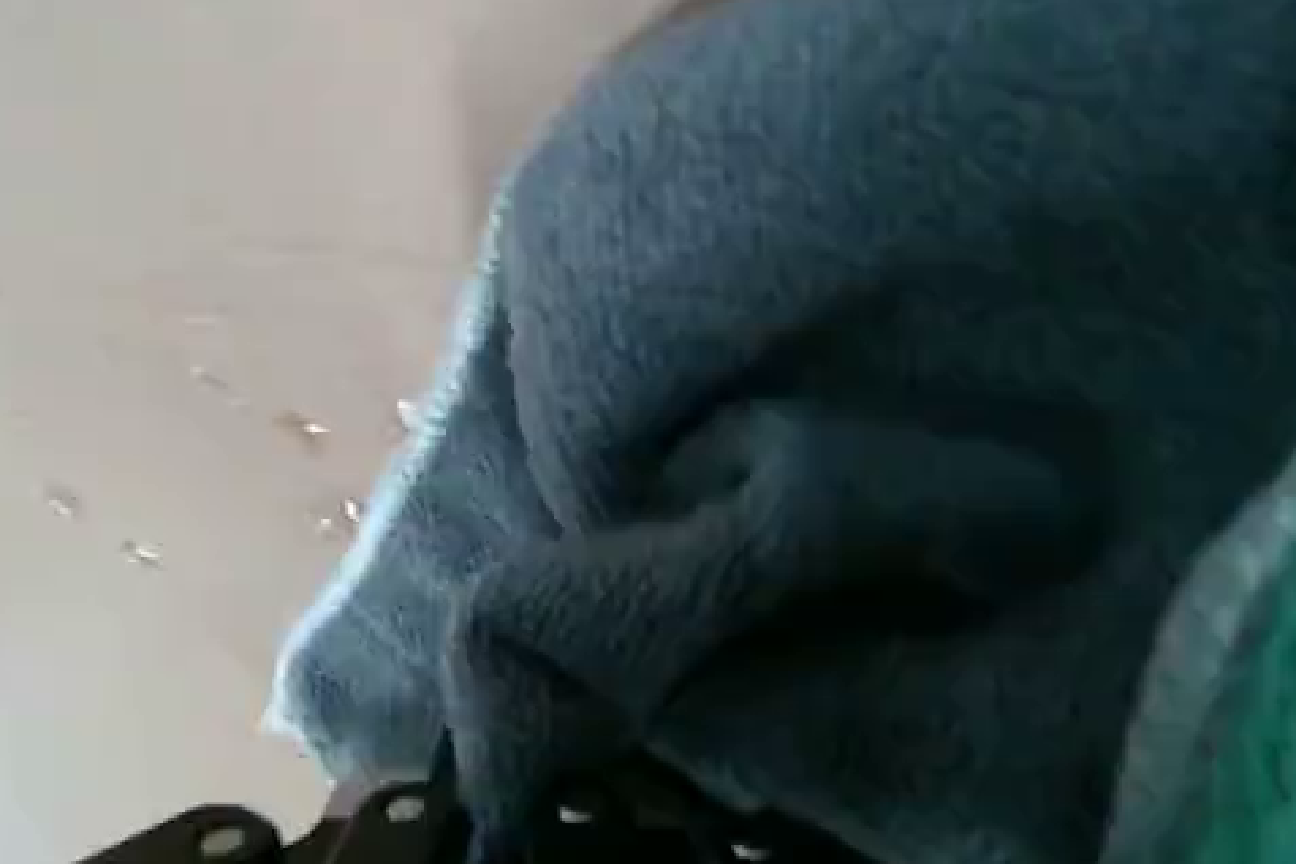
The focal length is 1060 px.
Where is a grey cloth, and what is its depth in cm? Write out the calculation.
Position in the image: (916, 300)
Endpoints: (547, 132), (1221, 536)
Size in pixels = √((1221 - 547)² + (536 - 132)²) = 786 px
Real size ≈ 7.8 cm
Distance from the camera = focal length · real size / size in pixels = 1060 · 7.8 / 786 = 10.5 cm
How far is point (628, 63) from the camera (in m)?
0.106
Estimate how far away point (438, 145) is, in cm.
12.1
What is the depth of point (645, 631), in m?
0.112
